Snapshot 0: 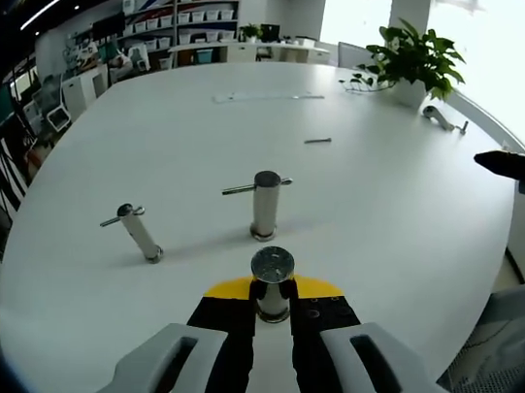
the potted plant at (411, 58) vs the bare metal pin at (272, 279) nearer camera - the bare metal pin
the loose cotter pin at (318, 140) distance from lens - 32 centimetres
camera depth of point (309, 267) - 17 centimetres
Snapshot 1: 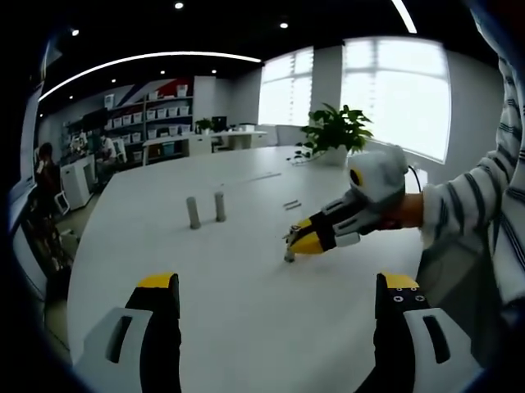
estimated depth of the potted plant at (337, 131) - 84 centimetres
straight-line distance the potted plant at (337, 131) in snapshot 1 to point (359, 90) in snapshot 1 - 201 centimetres
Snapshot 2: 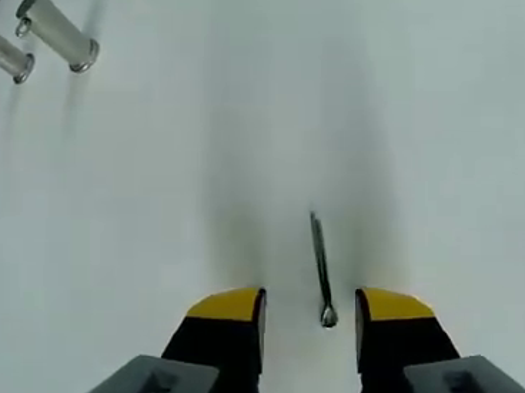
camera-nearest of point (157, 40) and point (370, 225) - point (370, 225)
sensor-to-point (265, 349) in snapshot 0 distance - 12 centimetres
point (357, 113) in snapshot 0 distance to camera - 44 centimetres
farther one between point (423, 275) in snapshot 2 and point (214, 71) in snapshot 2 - point (214, 71) in snapshot 2
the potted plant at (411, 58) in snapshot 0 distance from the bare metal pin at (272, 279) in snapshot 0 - 81 centimetres
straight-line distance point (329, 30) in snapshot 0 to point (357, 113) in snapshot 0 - 386 centimetres
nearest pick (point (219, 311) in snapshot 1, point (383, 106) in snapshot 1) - point (219, 311) in snapshot 1
